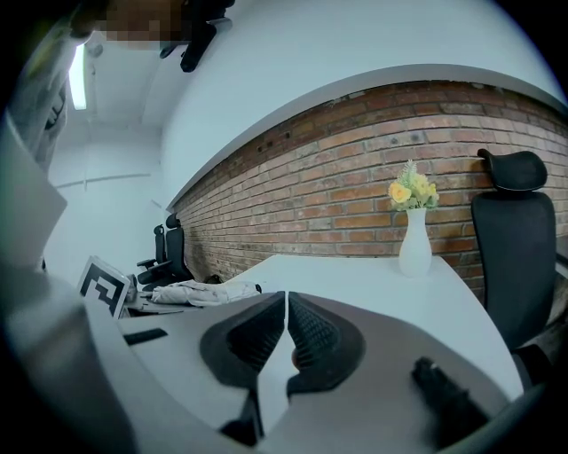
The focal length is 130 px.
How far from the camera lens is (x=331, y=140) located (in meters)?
0.511

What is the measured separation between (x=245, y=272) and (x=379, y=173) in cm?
72.0

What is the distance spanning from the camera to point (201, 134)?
860 millimetres

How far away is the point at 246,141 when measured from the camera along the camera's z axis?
700 millimetres

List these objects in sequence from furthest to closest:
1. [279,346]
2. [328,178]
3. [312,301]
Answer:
[328,178], [279,346], [312,301]

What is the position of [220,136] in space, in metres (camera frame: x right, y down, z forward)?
(-0.410, -0.584, 0.711)

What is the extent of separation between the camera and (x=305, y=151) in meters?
0.586

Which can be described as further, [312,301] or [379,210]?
[379,210]

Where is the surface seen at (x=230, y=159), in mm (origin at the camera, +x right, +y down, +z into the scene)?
(-410, -515, 905)

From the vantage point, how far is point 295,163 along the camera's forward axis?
2.069 feet

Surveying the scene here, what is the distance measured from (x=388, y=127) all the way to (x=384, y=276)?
1.823 feet

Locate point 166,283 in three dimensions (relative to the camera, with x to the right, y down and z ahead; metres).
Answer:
(-1.392, 0.655, 1.209)

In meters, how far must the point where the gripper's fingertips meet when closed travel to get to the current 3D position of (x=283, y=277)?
0.430

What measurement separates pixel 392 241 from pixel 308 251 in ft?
1.285

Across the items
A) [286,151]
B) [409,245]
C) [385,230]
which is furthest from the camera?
[286,151]

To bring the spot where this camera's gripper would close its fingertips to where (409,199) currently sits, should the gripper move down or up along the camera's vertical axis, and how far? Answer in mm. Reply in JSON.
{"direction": "up", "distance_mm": 123}

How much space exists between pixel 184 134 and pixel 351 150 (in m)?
1.665

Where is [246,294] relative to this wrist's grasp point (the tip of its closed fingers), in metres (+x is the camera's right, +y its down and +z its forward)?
(-0.068, 0.078, 0.133)

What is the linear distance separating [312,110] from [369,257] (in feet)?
2.389

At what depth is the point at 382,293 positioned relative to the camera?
0.298 meters

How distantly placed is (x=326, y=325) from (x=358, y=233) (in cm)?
54.7

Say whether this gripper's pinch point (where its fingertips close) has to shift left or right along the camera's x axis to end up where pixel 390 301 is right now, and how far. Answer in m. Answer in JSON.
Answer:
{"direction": "right", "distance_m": 0.271}

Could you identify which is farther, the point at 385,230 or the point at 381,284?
the point at 385,230

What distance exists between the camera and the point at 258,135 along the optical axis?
2.358 feet

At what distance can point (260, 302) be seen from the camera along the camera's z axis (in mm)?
88

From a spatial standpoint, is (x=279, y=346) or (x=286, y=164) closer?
(x=279, y=346)

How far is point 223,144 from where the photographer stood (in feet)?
2.313
